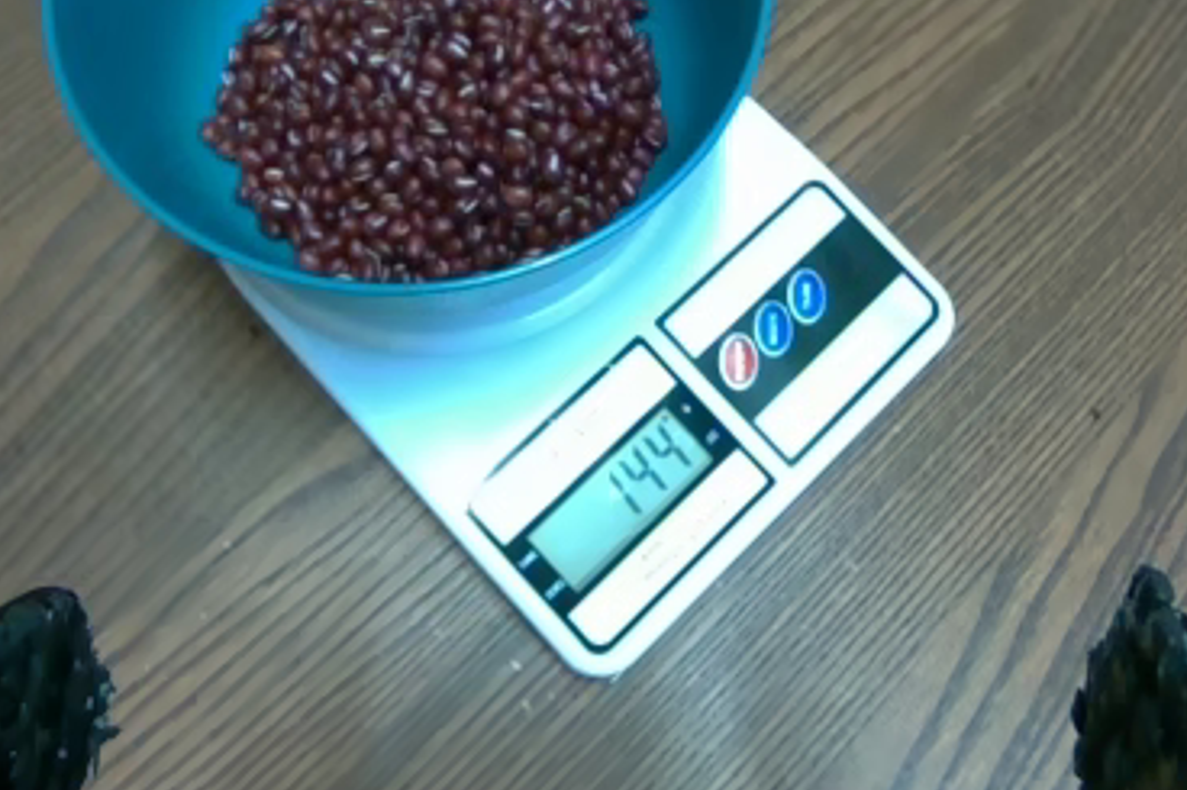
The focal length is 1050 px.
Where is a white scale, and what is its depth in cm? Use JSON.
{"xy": [604, 417], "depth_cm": 29.2}
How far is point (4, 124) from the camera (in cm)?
33.6
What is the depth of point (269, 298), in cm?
29.2
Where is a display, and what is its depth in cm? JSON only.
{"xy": [633, 485], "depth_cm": 28.8}
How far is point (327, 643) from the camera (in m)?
0.286
